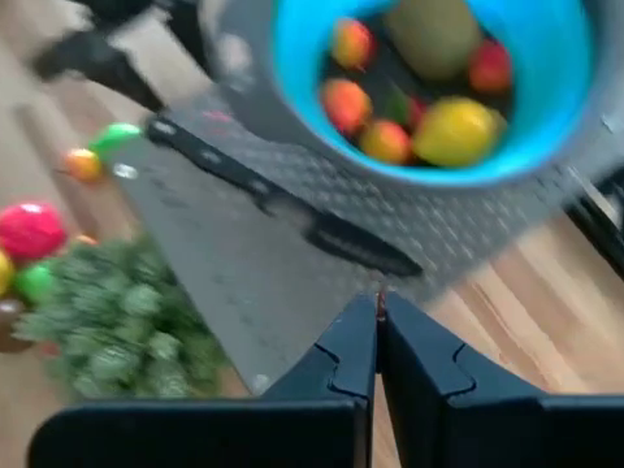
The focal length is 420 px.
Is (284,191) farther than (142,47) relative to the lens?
No

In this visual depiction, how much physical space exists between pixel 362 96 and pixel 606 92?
0.137 m

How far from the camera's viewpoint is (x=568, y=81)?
232 mm

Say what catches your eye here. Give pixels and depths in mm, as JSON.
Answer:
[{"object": "bowl", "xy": [437, 78], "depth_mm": 275}]

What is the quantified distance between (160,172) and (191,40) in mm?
173

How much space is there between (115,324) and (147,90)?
8.25 inches

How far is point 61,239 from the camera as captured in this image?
16.96 inches

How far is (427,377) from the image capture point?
6.3 centimetres

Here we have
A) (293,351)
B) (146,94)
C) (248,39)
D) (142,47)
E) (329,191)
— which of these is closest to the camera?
(248,39)

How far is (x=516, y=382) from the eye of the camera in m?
0.060

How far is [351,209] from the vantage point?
28.2 centimetres

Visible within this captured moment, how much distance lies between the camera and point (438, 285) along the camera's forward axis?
266 millimetres

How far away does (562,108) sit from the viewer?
0.226m

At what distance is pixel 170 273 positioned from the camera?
28.6cm

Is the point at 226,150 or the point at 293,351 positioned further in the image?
the point at 226,150

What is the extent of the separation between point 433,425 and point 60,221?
46.4cm

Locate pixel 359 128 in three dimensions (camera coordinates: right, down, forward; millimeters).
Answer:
(31, -68, 270)

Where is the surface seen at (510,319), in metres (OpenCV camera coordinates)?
(0.190, 0.082, 0.390)
